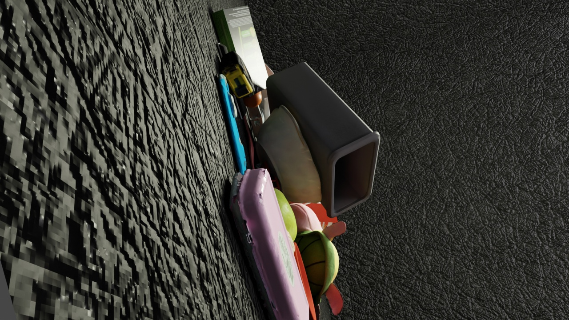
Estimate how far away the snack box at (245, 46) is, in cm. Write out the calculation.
Edges: (231, 8), (255, 92)
Real size: about 15.4 cm
Size in the image = sqrt((255 - 231)^2 + (92 - 8)^2) = 87 px
Focal length: about 410 px
Depth = focal length * real size / size in the image = 410 * 15.4 / 87 = 72.6 cm
